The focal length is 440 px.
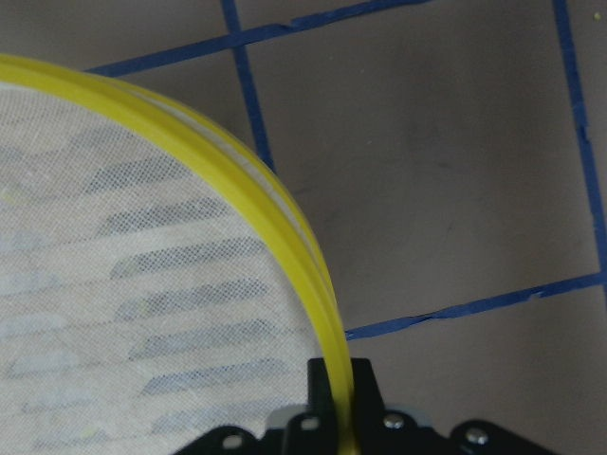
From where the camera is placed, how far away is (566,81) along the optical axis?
320 millimetres

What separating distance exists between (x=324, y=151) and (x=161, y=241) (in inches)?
7.68

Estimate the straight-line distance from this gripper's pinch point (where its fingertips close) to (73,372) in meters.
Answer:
0.10

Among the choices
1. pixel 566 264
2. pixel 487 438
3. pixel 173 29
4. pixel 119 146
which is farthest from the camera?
pixel 566 264

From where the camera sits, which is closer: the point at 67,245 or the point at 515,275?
the point at 67,245

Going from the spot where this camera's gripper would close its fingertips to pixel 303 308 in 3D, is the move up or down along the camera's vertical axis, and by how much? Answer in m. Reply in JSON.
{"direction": "up", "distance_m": 0.031}

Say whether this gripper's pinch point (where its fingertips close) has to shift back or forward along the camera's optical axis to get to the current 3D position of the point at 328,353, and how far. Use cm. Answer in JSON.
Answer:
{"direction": "back", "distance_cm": 3.1}

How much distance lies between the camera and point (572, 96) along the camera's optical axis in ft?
1.05

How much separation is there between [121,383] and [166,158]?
8.6cm

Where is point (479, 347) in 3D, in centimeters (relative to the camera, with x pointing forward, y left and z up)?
(34.0, -13.5, -9.2)

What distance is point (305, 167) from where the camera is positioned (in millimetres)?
325

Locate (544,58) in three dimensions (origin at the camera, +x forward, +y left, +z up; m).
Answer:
(0.318, -0.174, 0.124)

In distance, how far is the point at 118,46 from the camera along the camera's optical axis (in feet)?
1.03

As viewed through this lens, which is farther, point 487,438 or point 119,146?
point 119,146

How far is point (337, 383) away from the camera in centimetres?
13.1

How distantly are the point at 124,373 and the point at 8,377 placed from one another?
0.143ft

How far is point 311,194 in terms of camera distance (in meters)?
0.33

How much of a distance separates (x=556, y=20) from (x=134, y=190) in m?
0.32

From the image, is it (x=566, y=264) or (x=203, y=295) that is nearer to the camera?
(x=203, y=295)

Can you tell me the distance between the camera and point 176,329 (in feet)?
0.52

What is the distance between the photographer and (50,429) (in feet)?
0.54

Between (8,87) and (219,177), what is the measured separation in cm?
7.5

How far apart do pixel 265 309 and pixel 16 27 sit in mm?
304

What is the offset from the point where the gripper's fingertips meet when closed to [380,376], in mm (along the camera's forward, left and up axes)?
(182, -47, -57)

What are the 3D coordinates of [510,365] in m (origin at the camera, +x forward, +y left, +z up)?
(0.343, -0.161, -0.107)

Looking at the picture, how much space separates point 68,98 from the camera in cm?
11.1

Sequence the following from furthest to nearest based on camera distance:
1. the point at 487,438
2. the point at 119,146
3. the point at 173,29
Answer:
the point at 173,29
the point at 119,146
the point at 487,438
